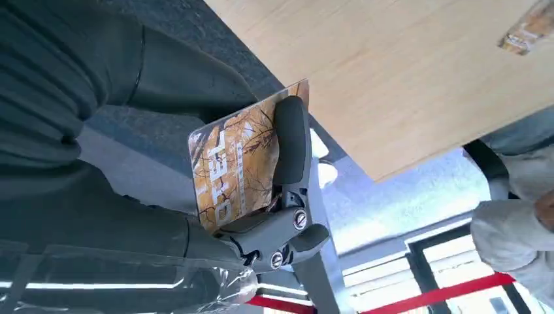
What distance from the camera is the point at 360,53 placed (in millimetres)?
318

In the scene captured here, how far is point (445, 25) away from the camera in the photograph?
0.306 metres

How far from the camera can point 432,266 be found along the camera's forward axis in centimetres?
312.0

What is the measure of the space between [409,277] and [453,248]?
1.893ft

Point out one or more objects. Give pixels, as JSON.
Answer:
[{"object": "card", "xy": [228, 171]}]

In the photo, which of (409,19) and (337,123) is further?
(337,123)

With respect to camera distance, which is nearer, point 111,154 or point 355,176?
point 111,154

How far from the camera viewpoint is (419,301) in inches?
49.62

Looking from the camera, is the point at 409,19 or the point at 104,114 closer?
the point at 409,19

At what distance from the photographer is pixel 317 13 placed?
0.902 ft

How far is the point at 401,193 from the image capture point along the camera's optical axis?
235.7 cm

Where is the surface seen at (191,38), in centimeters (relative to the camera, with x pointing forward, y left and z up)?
(105.1, 32.0, 44.9)

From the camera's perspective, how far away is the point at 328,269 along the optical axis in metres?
1.125

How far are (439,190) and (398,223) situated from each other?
650mm

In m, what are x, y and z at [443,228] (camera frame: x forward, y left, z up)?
(3.082, -1.829, -0.764)

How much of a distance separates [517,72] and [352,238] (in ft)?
9.442

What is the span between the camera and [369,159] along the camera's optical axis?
49.3cm

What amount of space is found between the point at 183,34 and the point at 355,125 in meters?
0.872
